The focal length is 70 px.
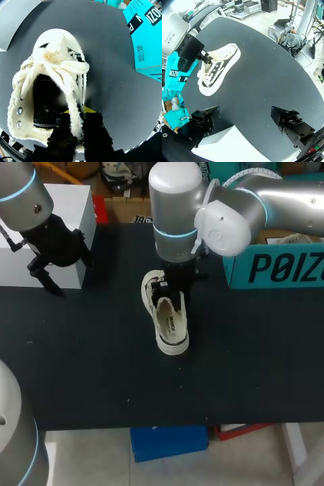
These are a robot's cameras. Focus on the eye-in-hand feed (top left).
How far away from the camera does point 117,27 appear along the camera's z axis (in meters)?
0.153

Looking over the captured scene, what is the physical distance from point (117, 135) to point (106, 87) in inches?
6.74

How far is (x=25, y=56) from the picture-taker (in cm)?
13.2

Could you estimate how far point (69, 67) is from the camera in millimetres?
76

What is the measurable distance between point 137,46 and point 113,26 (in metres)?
0.093

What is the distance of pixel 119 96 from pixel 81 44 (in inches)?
5.97

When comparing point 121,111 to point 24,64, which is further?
point 121,111

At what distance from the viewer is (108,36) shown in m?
0.150

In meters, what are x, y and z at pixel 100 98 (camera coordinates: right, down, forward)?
(0.042, 0.038, 0.148)

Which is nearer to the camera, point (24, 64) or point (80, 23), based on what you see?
point (24, 64)

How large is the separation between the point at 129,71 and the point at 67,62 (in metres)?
0.164

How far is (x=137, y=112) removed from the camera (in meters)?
0.160

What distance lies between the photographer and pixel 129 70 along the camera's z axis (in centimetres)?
15.5

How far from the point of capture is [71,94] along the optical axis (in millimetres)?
70

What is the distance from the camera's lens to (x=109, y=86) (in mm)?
149

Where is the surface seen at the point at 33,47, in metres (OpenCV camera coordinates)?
(-0.119, -0.083, 0.134)

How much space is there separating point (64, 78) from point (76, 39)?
118mm

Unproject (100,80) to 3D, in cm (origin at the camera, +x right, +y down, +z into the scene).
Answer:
(4.2, 0.0, 14.7)

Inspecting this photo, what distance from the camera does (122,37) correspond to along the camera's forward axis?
0.154m

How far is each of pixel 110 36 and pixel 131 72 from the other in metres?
0.112
